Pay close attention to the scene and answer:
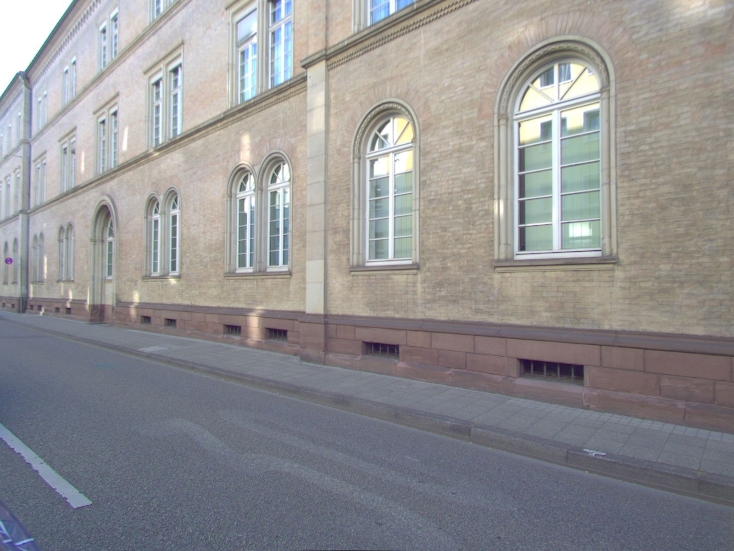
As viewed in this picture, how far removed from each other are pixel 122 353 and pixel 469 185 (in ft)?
30.6

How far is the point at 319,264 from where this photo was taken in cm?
889

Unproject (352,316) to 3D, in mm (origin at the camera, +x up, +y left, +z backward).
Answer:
(-726, 280, -8388)

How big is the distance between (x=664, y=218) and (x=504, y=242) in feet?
6.17

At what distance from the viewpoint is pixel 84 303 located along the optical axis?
19379mm

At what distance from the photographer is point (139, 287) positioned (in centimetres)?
1564

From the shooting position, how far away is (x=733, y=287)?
4.86m

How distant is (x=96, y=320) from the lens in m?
19.0

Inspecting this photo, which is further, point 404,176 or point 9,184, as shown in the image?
point 9,184

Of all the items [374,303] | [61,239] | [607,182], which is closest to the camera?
[607,182]

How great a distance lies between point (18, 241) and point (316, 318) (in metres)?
27.7

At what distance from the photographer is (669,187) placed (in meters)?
5.21

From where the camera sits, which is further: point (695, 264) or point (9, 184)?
point (9, 184)

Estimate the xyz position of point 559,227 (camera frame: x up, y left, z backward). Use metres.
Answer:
(0.62, -2.57, -6.21)

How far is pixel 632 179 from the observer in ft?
17.8

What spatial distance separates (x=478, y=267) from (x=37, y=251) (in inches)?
1135

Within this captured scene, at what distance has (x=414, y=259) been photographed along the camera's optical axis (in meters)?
7.71

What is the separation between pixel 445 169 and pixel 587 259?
251cm

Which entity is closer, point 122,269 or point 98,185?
point 122,269

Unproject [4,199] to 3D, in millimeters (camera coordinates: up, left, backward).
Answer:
(5114, 24980, -30591)

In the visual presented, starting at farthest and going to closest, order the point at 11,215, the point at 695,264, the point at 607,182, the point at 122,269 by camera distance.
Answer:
the point at 11,215
the point at 122,269
the point at 607,182
the point at 695,264

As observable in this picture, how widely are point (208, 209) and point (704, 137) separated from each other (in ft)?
36.1

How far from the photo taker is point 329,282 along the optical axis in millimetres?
8819
